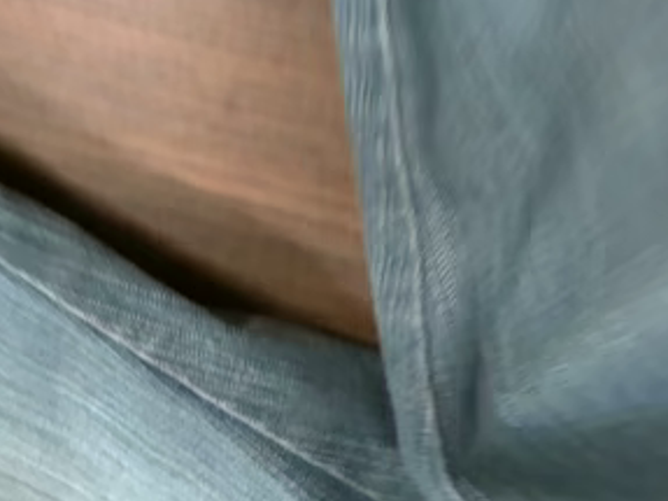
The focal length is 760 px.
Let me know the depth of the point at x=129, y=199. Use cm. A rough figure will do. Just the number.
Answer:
18
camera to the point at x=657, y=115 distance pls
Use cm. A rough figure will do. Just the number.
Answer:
16
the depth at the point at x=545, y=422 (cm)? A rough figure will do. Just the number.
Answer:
18
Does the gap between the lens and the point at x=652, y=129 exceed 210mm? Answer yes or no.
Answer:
no
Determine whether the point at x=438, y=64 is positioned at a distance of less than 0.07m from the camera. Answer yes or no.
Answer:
no
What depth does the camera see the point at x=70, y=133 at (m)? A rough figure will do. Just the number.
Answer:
0.18
